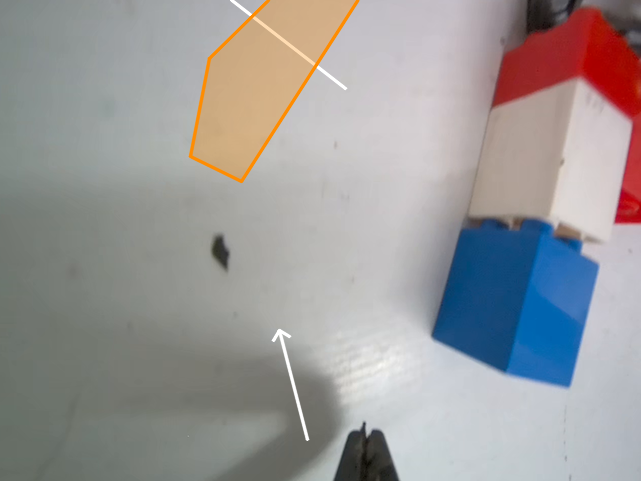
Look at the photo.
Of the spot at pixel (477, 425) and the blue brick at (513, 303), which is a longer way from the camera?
the spot at pixel (477, 425)
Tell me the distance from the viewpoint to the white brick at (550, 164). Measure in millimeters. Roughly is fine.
approx. 91 mm
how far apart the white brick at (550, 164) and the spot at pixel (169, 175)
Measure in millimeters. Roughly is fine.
approx. 101 mm
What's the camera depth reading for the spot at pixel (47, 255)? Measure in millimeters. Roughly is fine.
approx. 78 mm
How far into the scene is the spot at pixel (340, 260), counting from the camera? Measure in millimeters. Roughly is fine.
approx. 99 mm
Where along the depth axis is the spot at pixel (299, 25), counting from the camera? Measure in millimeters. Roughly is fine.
approx. 91 mm
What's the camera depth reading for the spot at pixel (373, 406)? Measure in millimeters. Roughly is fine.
approx. 107 mm
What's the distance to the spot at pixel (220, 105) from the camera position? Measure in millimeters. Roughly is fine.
approx. 87 mm
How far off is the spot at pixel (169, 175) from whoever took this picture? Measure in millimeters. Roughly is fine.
approx. 84 mm
